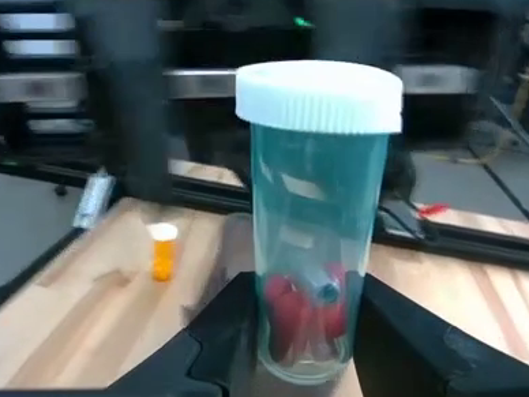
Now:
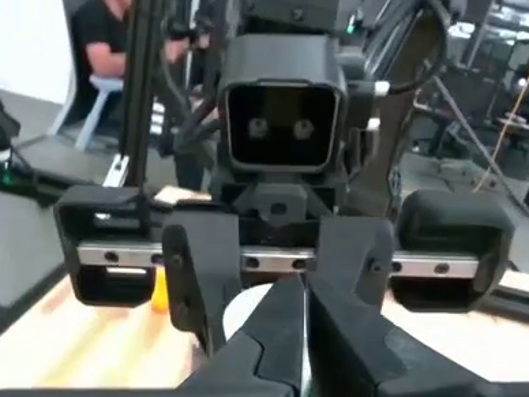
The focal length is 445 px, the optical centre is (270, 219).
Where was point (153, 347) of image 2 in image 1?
[153, 314]
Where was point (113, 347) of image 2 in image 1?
[111, 316]
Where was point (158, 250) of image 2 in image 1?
moved
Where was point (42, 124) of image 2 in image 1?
hidden
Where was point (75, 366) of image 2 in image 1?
[73, 335]
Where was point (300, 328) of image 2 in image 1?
on the gripper
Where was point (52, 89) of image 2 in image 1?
hidden
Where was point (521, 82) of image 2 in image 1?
out of view
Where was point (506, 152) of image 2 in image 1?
out of view
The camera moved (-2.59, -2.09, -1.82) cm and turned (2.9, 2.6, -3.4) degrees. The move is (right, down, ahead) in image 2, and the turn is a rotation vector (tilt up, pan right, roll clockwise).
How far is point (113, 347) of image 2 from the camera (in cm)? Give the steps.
Same point in image 1: (111, 316)
Lens distortion: small
Corrected for the turn = (111, 316) rotated by (-2.9, -2.6, 3.4) degrees = (79, 331)
Shift in x = 79 − 113 = -34 px
Pixels from centre = 79 − 270 = -191 px
Depth = (focal length × move right − pixels from centre × move ahead) / shift = (445 × (-2.59) − (-191) × (-1.82)) / (-34) = (-1152.55 − 347.62) / (-34) = -1500.17 / (-34) = 44.1 cm
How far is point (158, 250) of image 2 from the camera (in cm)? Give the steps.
Same point in image 1: it moved, so can't triangulate
Estimated depth ≈ 18.4 cm
